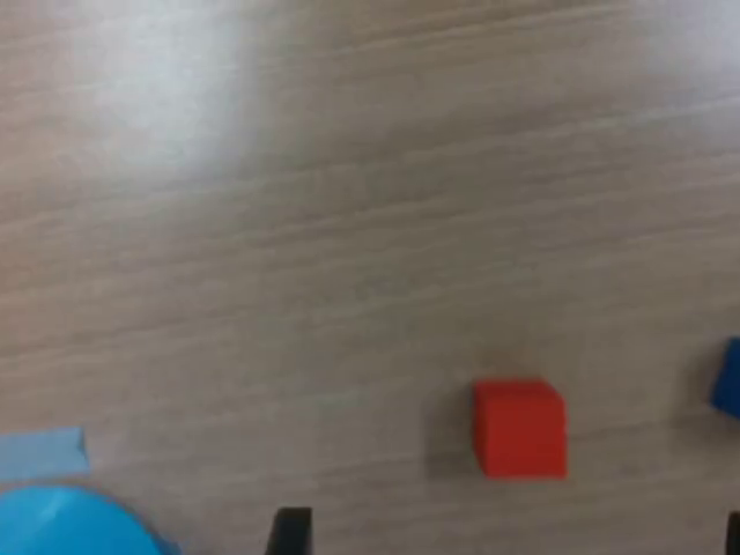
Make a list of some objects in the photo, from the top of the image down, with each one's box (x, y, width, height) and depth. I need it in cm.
1. dark blue cube: [711, 338, 29, 81]; 24.1 cm
2. red cube: [474, 379, 93, 100]; 21.9 cm
3. blue tape strip: [0, 428, 90, 53]; 24.6 cm
4. blue round plate: [0, 486, 168, 69]; 24.0 cm

